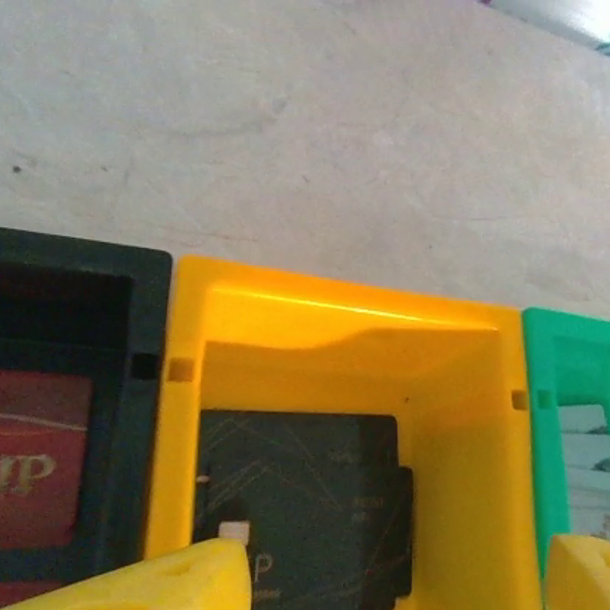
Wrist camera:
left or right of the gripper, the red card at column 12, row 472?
Left, as far as I can tell.
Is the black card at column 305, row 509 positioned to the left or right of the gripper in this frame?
The black card at column 305, row 509? left.
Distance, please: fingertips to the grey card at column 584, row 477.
Approximately 8.7 inches.
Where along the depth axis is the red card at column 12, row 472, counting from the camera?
Estimated at 7.7 inches.
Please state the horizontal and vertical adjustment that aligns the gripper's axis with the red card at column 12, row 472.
The sideways and vertical offset from the gripper's axis to the red card at column 12, row 472 is 5.1 inches left and 2.0 inches down.
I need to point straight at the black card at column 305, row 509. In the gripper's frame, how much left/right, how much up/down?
It's 1.4 inches left and 3.4 inches down in the gripper's frame.
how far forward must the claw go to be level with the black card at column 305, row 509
It's 4.4 inches.
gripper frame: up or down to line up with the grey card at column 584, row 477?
To aim directly at the grey card at column 584, row 477, the end effector must shift, in its own frame, down.
